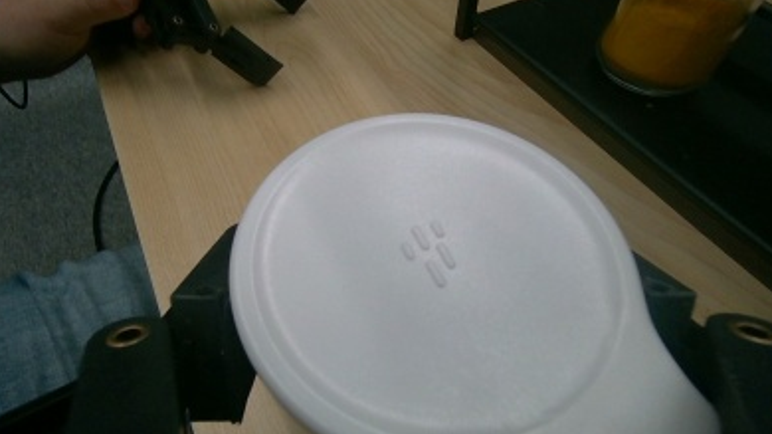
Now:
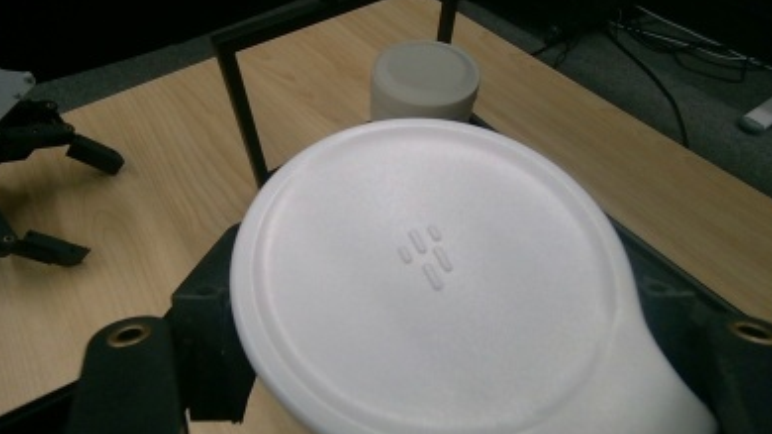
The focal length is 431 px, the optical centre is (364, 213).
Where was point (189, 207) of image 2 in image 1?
[378, 45]
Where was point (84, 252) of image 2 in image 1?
[276, 67]
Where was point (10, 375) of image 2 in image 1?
[207, 174]
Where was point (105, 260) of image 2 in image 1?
[294, 84]
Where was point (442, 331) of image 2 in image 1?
moved
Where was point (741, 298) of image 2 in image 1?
out of view
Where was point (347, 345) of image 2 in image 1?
moved
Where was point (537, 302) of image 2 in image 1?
moved
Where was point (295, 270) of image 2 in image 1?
moved
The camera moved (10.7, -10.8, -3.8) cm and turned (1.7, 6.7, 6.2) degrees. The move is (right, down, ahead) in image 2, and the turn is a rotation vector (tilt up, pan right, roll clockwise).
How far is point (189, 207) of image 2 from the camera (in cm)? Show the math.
Same point in image 1: (378, 45)
Lens distortion: small
Corrected for the turn = (378, 45) rotated by (-1.7, -6.7, -6.2) degrees = (310, 61)
Disparity in y = 61 - 207 = -146 px
Pixels from centre = 61 - 213 = -152 px
Depth = (focal length * move down - pixels from centre * move ahead) / disparity = (431 * (-10.8) - (-152) * (-3.8)) / (-146) = (-4654.8 - 577.6) / (-146) = -5232.4 / (-146) = 35.8 cm
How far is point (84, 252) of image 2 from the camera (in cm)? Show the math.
Same point in image 1: (276, 67)
Lens distortion: small
Corrected for the turn = (276, 67) rotated by (-1.7, -6.7, -6.2) degrees = (208, 90)
Disparity in y = 90 - 252 = -162 px
Pixels from centre = 90 - 213 = -123 px
Depth = (focal length * move down - pixels from centre * move ahead) / disparity = (431 * (-10.8) - (-123) * (-3.8)) / (-162) = (-4654.8 - 467.4) / (-162) = -5122.2 / (-162) = 31.6 cm
